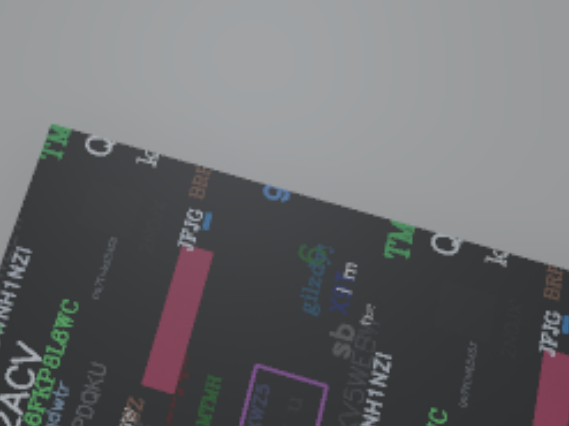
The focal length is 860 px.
[INFO] the book at (349, 383) observed depth (cm): 21.9
[INFO] lens-to-surface at (134, 33) distance (cm): 25.1
[INFO] the surface at (521, 93) depth from viewpoint (cm): 26.8
[INFO] the surface at (510, 160) depth from viewpoint (cm): 26.0
[INFO] the surface at (309, 394) observed depth (cm): 21.6
